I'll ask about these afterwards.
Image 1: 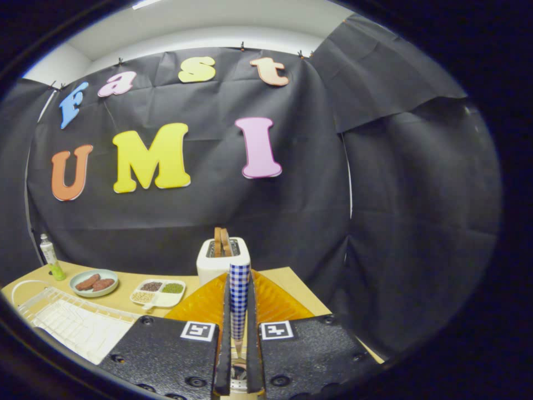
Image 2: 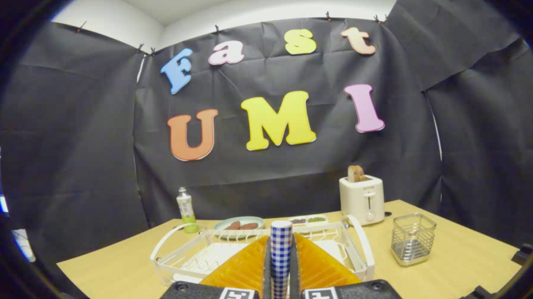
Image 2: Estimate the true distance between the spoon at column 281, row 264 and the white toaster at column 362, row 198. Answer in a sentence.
The distance is about 50.4 centimeters.
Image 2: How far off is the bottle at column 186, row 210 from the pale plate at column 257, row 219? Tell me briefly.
About 28.4 centimeters, straight-line.
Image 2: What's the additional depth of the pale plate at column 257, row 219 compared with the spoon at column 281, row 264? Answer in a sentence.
The pale plate at column 257, row 219 is 62.8 centimeters farther back.
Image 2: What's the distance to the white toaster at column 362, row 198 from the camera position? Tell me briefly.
Looks like 50.9 centimeters.
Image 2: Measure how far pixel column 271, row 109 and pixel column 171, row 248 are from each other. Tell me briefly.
approx 81.7 centimeters
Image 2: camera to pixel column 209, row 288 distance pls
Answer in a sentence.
That's 5.8 centimeters.
